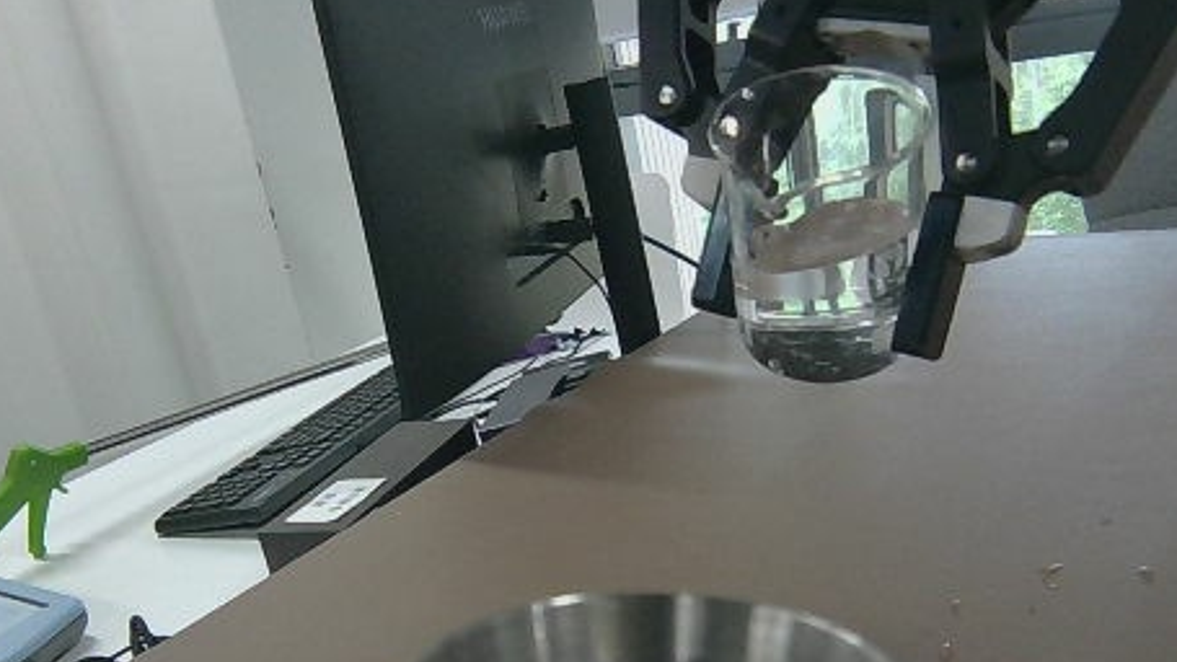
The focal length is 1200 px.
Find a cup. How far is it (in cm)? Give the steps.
Position in the image: (818, 143)
Opposite edges: (802, 380), (823, 67)
Span in pixels = sqrt((823 - 802)**2 + (380 - 67)**2) = 314 px
Real span ~ 6.9 cm
Depth = focal length * real span / span in pixels = 1200 * 6.9 / 314 = 26.4 cm
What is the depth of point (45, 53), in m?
2.38
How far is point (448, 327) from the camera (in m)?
0.94
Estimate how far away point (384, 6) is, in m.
0.86
